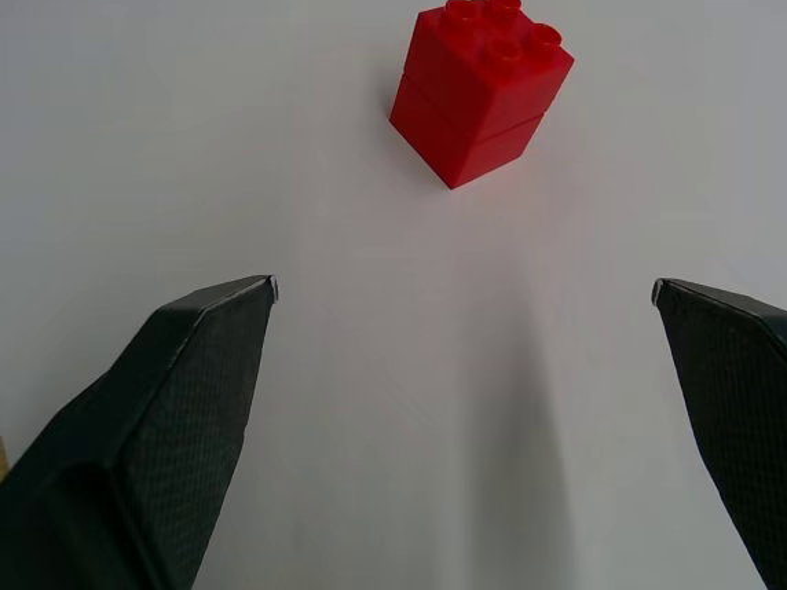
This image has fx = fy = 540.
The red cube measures 50 millimeters across.
